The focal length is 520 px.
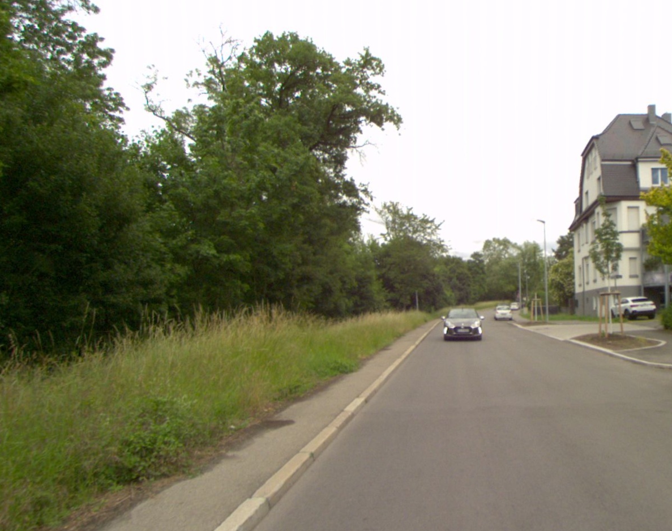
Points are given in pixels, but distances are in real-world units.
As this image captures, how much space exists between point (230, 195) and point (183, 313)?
4.76 metres

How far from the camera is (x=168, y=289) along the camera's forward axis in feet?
66.3

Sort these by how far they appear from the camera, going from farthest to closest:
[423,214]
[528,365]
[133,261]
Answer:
[423,214] > [133,261] > [528,365]

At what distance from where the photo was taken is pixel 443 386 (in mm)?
10031

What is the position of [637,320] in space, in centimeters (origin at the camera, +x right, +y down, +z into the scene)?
(1905, 333, 2905)

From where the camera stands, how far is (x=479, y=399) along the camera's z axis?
8336 mm

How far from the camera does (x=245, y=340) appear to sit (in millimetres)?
11391

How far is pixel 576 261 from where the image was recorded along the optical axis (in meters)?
48.8

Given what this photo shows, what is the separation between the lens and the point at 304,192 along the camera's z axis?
73.8 feet

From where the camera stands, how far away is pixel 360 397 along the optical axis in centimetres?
915

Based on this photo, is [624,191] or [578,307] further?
[578,307]

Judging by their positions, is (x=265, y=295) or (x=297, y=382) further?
(x=265, y=295)

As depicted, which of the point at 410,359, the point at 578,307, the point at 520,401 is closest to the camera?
the point at 520,401

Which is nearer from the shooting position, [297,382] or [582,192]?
[297,382]

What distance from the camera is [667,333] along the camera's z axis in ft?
62.5

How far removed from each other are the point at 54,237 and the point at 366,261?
3797cm

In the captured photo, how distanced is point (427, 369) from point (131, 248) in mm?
8912

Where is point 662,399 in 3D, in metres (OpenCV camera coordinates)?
(5.30, 2.15, 7.28)

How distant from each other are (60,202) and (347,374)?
7348 mm

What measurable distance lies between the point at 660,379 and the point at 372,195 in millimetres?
23663

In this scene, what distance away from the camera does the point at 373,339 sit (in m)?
18.5

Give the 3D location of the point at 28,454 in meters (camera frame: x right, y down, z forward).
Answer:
(-2.18, 1.43, 4.33)

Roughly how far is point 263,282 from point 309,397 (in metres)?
17.0
